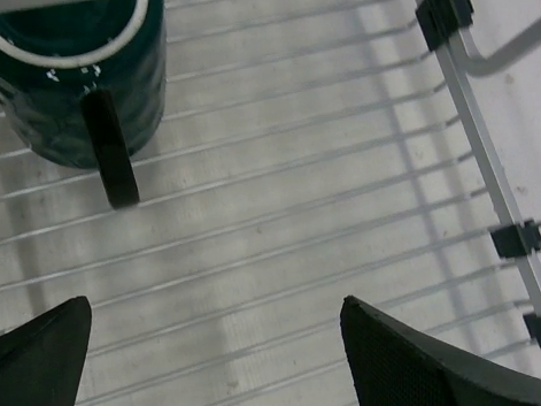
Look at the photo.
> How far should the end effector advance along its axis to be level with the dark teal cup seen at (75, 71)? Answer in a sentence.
The forward distance from the fingertips along the approach axis to the dark teal cup seen at (75, 71) is 8.0 cm.
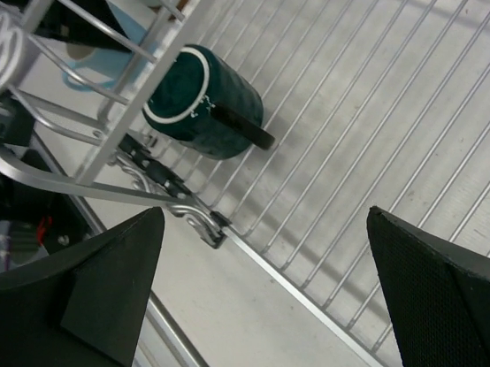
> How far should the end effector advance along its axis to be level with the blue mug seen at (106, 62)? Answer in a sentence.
The forward distance from the fingertips along the approach axis to the blue mug seen at (106, 62) is 26.5 cm.
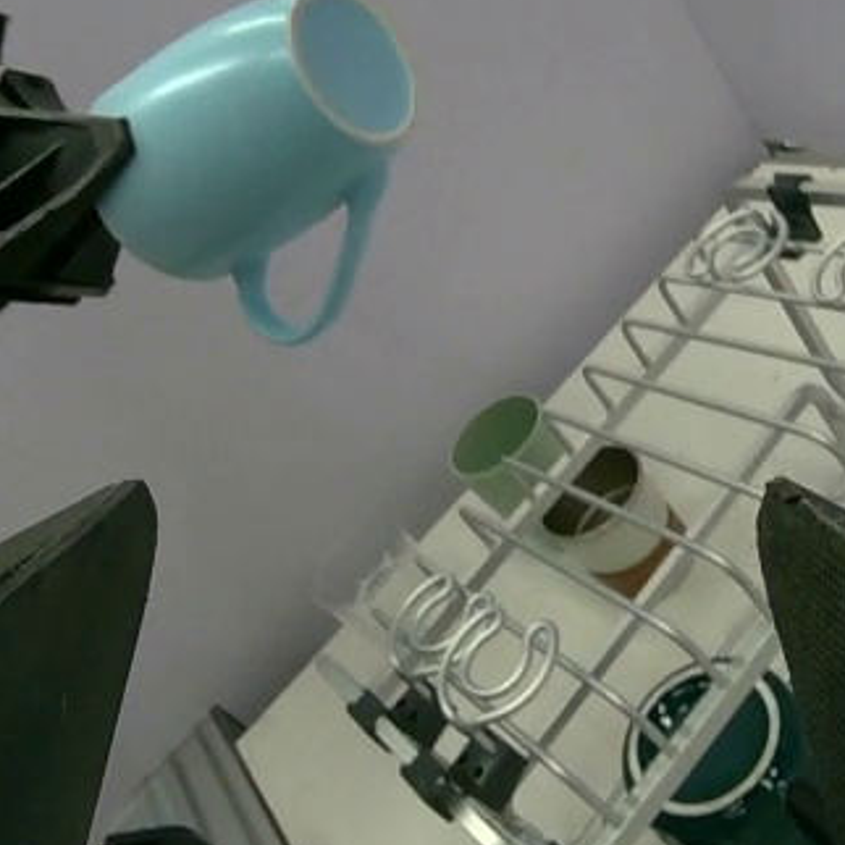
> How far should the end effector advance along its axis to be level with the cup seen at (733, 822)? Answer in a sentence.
The forward distance from the fingertips along the approach axis to the cup seen at (733, 822) is 3.3 cm.
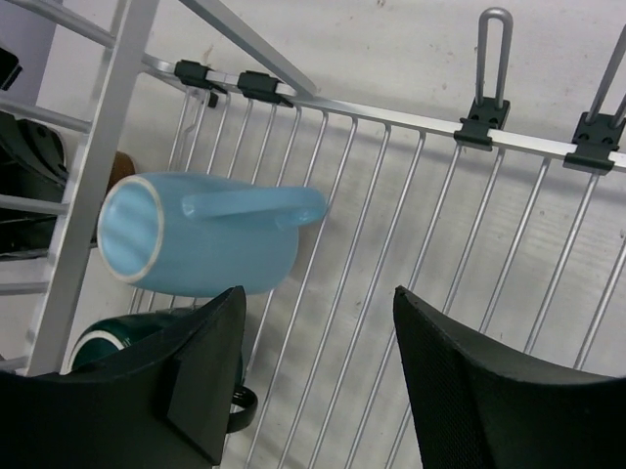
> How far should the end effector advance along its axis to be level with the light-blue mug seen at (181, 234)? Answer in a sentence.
The forward distance from the fingertips along the approach axis to the light-blue mug seen at (181, 234) is 4.5 cm.
